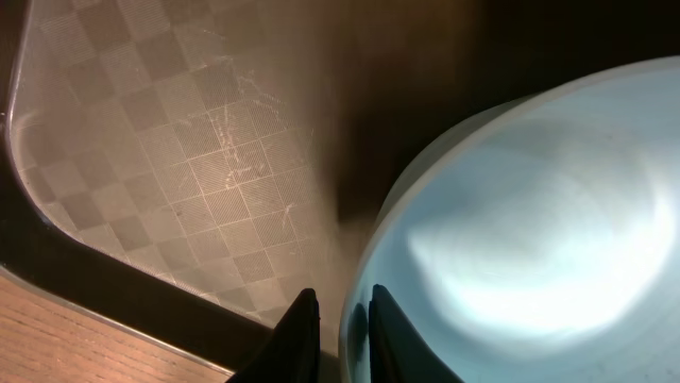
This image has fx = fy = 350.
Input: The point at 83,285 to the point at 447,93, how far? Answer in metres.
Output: Best guess: 0.137 metres.
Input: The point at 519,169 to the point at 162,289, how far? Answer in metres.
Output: Best guess: 0.131 metres.
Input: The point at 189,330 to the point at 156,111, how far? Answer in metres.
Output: Best guess: 0.078 metres.
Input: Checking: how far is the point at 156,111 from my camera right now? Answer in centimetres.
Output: Its depth is about 10.7 centimetres.
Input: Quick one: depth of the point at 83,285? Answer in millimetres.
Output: About 119 millimetres.
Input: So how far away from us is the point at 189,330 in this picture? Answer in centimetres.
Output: That's 12.5 centimetres.
